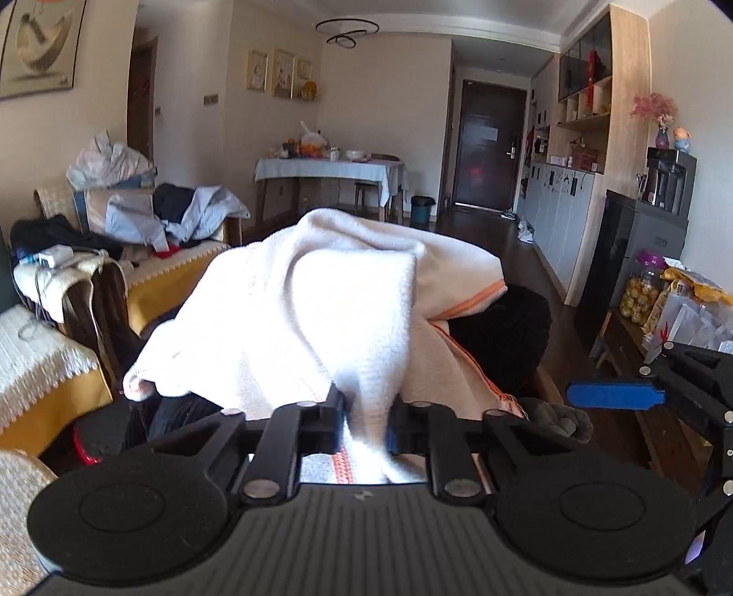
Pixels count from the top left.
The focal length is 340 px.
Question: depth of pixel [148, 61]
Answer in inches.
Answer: Roughly 87.4 in from the viewpoint.

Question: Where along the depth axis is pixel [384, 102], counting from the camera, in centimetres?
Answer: 348.9 cm.

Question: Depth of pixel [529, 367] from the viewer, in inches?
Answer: That's 10.3 in.

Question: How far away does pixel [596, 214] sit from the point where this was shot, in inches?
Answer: Roughly 72.3 in.

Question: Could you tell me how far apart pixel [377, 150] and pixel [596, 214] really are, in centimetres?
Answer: About 267.8 cm.

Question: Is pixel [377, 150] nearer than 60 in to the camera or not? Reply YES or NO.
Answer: NO

